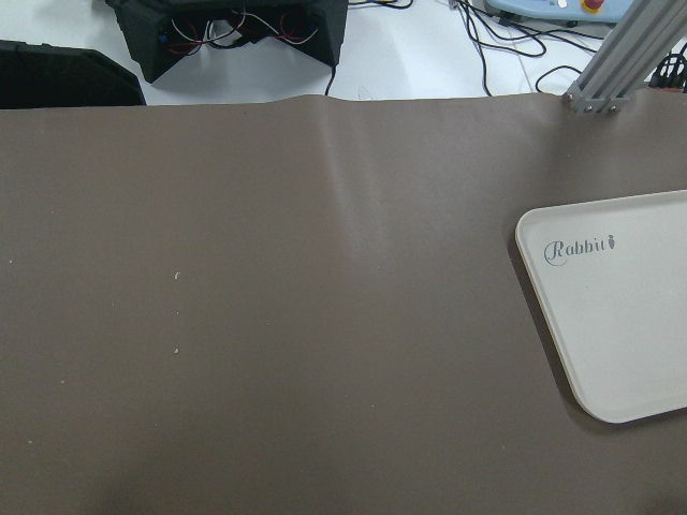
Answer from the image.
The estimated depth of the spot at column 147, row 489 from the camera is 0.387 m.
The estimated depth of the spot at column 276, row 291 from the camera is 0.467 m.
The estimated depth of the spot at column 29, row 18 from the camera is 0.698 m.
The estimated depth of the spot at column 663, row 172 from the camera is 0.586 m.
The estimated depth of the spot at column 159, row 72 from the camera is 0.671 m.
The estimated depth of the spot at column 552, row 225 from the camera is 0.533 m.
